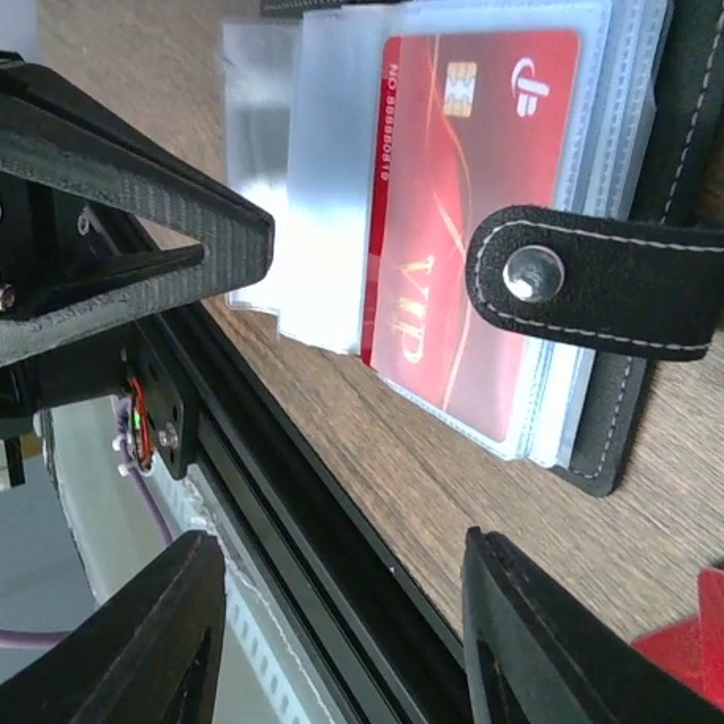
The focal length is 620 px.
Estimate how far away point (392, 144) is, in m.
0.152
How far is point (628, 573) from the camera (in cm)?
13.6
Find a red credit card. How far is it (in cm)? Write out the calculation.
Pixel: (471, 103)
Edges: (425, 398), (484, 33)
Size in pixels = sqrt((484 - 425)^2 + (398 - 33)^2) = 370 px
Physical size ≈ 8.5 cm
Depth = focal length * physical size / size in pixels = 620 * 8.5 / 370 = 14.2 cm
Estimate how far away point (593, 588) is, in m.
0.145
